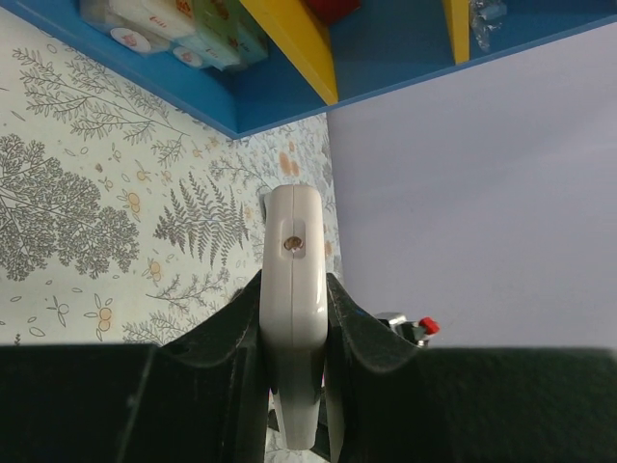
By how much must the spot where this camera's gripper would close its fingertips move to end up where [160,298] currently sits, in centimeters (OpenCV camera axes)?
(-11.7, 3.6, 16.9)

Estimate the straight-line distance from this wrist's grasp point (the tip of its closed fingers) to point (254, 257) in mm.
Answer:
328

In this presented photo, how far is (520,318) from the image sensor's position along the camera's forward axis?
0.69 metres

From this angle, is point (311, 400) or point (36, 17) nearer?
point (311, 400)

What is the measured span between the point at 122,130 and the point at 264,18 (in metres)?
0.14

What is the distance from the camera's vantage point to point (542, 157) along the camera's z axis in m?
0.73

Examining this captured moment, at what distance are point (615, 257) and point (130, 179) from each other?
2.542 ft

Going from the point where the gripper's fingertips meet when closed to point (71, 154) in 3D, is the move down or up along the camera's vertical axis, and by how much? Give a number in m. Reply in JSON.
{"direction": "up", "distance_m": 0.075}

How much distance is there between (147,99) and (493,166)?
0.68 meters

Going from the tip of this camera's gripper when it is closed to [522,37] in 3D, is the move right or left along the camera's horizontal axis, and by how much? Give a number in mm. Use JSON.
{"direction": "right", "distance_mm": 206}

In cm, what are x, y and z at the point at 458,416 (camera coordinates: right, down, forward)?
(1.3, 1.5, 3.0)

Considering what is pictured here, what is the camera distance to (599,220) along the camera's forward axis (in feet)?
2.20

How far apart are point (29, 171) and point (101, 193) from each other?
0.05 metres

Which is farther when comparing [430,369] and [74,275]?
[74,275]

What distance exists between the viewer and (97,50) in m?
0.29

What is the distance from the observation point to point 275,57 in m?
0.45

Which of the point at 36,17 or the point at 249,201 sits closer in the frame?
the point at 36,17

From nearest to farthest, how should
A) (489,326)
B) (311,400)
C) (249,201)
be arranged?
(311,400) < (249,201) < (489,326)

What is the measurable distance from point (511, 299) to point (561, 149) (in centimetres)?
30.5

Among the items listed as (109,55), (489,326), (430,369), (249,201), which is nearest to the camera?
(430,369)

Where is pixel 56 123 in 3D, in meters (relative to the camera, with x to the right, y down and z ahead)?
(-0.169, -0.076, 0.258)

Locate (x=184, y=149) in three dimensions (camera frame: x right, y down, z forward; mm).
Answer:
(-118, -87, 381)

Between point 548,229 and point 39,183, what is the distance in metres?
0.78

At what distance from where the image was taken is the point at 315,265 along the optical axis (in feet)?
0.31

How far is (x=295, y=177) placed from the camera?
2.107ft

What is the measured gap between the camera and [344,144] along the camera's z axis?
2.970 feet

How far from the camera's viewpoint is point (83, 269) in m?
0.26
